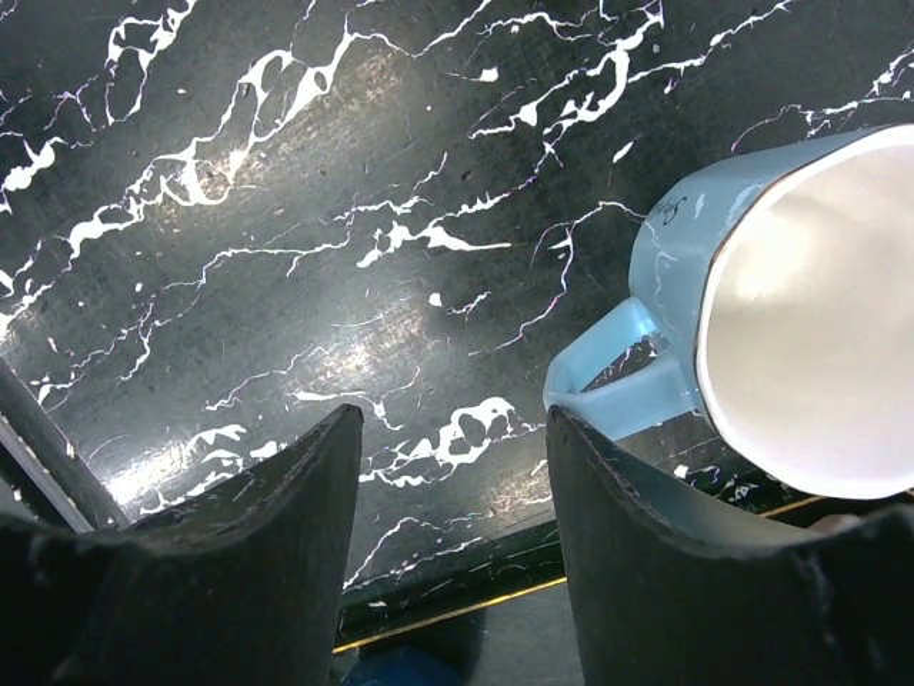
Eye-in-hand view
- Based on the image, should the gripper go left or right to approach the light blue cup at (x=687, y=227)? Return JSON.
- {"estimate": "right"}
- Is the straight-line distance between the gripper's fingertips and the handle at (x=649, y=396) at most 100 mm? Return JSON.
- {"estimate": true}
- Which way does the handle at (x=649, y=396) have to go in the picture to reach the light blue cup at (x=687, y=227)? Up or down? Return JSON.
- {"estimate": "up"}
